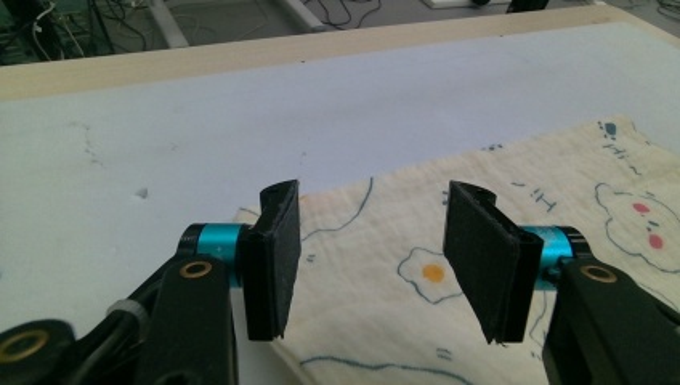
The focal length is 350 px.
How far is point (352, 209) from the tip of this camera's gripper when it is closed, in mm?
66

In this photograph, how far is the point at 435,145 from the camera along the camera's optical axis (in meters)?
0.219

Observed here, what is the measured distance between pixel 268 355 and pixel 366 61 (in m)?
0.222

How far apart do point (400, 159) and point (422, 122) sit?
4.2 centimetres

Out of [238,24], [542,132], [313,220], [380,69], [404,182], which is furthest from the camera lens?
[238,24]

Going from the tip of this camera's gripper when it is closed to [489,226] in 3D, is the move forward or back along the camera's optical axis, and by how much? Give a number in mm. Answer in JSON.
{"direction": "back", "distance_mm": 32}

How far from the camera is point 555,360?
7.0 cm

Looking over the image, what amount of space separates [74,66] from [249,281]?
0.251 metres

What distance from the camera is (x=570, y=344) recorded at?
6.7cm

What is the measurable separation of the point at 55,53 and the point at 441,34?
1.352 m

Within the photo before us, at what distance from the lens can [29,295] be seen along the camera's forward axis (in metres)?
0.134

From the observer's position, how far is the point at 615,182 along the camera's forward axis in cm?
21.8

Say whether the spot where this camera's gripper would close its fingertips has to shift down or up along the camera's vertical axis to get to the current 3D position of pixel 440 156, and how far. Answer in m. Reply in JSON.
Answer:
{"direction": "up", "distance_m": 0.029}

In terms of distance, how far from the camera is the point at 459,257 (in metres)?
0.098

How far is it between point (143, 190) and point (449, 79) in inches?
8.85

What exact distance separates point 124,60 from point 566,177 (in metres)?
0.308

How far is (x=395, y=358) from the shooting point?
5.34 inches

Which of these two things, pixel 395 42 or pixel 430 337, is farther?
pixel 395 42

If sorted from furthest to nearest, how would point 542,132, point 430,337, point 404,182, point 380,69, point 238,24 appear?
point 238,24 → point 380,69 → point 542,132 → point 404,182 → point 430,337

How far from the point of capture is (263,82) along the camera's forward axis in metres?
0.240

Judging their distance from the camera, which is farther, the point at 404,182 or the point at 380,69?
the point at 380,69

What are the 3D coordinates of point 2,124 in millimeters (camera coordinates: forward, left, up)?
(188, 184, 37)

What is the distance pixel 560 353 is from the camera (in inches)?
2.72

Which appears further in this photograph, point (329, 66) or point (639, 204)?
point (329, 66)

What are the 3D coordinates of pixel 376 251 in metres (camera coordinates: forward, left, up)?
(0.165, -0.017, -0.028)

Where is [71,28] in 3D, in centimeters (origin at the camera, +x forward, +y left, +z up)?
(116.5, 90.7, 55.5)

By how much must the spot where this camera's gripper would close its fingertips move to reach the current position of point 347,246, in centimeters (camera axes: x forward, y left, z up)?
(5.2, 0.6, -1.8)
